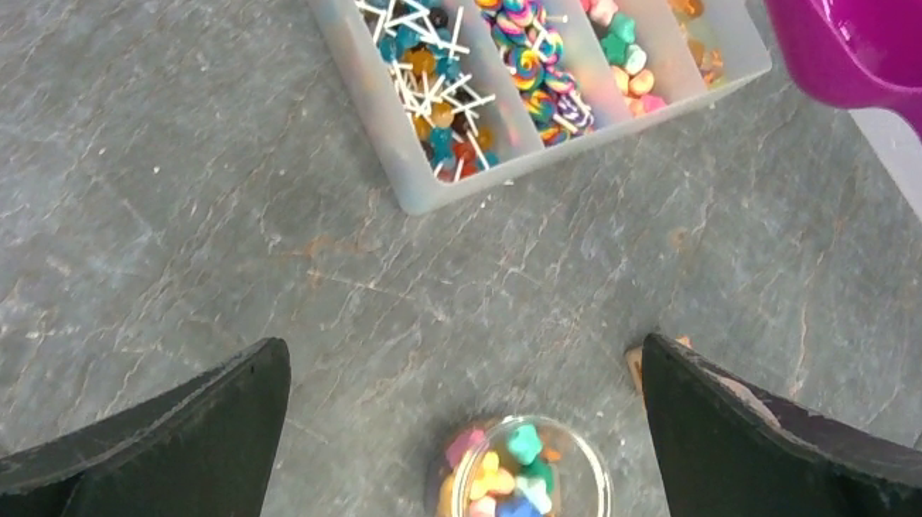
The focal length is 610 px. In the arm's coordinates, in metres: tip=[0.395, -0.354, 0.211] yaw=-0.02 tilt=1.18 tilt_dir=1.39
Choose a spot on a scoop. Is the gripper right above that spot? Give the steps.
Scoop: pixel (867, 41)
Going straight down, the gripper lands at: (331, 400)
Error right in the picture ≈ 0.190 m
Error up in the picture ≈ 0.144 m
Picture right, in the arm's axes = (cos(yaw), sin(yaw)) = (cos(-0.02), sin(-0.02)) = (1.000, -0.020)
Picture up, in the arm's axes = (-sin(yaw), cos(yaw)) = (0.020, 1.000)
Move = error right · picture right + error up · picture up = 0.190 · (1.000, -0.020) + 0.144 · (0.020, 1.000) = (0.193, 0.140) m
Goal = tip + move = (0.395, -0.354) + (0.193, 0.140) = (0.588, -0.214) m
Length of the move = √(0.193² + 0.140²) = 0.238 m
Lined up (within 0.02 m)? 0.238 ≥ 0.02, so no
